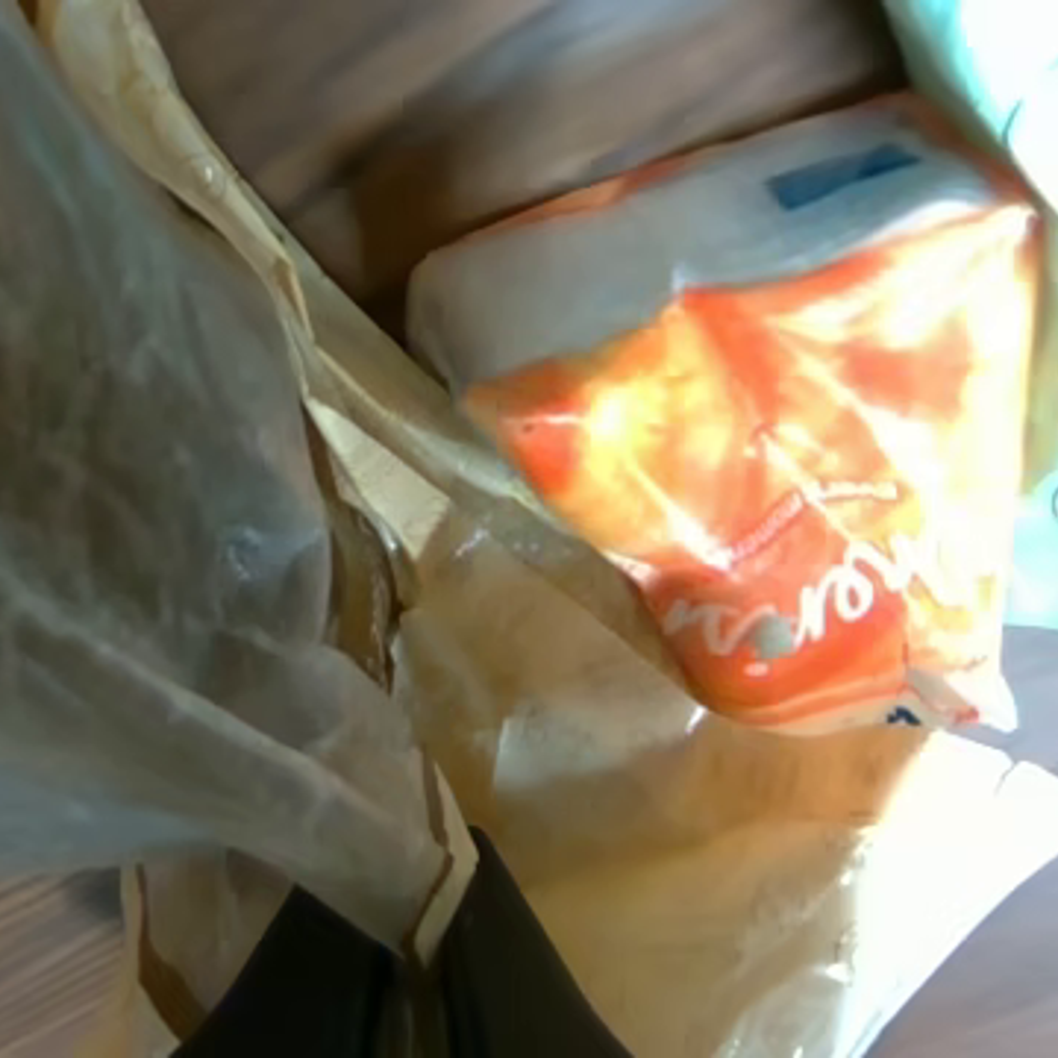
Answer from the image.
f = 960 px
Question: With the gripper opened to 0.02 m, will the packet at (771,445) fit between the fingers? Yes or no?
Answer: no

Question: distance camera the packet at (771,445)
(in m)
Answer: Around 0.090 m.

